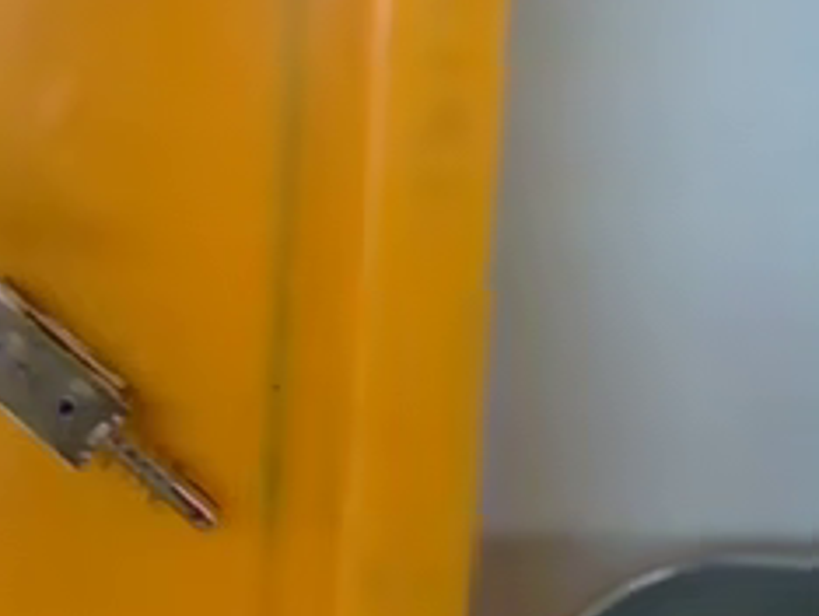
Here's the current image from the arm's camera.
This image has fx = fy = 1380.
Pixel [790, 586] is 28 millimeters above the table.
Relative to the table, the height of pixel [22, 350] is 16 millimeters.
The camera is 229 millimeters above the table.
